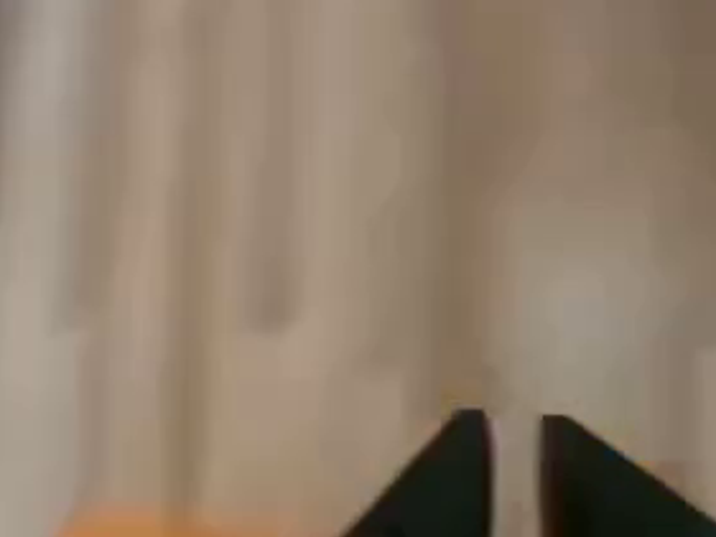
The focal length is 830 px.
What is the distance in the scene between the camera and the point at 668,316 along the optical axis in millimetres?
366

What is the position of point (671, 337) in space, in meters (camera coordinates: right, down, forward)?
(0.143, 0.031, 0.363)

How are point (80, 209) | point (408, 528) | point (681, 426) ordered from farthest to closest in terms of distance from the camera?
point (80, 209), point (681, 426), point (408, 528)

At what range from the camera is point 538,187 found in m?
0.40

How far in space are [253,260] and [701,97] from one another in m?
0.23

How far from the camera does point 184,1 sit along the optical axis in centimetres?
47.2

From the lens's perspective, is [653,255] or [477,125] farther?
[477,125]

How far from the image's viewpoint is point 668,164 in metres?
0.39

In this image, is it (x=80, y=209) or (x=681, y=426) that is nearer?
(x=681, y=426)

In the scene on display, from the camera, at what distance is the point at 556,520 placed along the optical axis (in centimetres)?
8.7

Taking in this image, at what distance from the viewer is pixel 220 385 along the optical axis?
0.40 m

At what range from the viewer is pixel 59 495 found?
0.40 meters

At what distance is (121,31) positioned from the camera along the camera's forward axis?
0.47 metres

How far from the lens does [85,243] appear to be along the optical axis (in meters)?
0.44

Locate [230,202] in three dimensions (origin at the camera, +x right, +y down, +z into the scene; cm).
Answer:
(-6.3, -3.3, 42.8)

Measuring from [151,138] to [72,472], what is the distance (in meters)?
0.17

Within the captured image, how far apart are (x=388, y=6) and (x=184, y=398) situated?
22.9 centimetres

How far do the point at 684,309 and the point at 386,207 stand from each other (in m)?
0.15

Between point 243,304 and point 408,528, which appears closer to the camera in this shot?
point 408,528

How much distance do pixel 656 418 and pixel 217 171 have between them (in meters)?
0.25

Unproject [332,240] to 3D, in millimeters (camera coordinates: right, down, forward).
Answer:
(-11, -13, 411)

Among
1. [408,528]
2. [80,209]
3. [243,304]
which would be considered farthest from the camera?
[80,209]

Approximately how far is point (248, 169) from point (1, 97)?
0.489 ft
